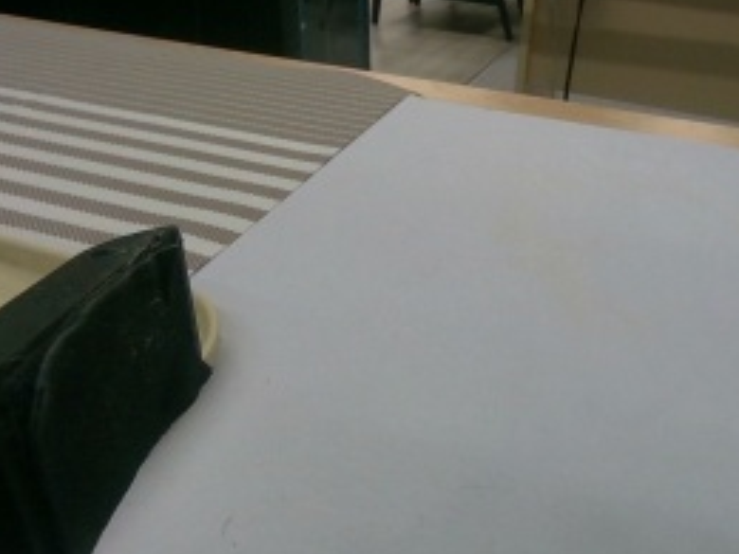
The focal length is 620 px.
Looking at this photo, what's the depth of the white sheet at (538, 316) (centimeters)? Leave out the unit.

24.1

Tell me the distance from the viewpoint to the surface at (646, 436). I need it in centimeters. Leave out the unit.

19.0

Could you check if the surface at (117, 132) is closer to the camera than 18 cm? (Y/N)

N

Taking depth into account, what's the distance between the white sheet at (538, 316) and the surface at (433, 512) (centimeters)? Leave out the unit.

9.8

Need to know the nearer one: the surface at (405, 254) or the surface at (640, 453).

surface at (640, 453)

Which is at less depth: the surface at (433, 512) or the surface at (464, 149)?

surface at (433, 512)

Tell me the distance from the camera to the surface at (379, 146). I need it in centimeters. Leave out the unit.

37.7

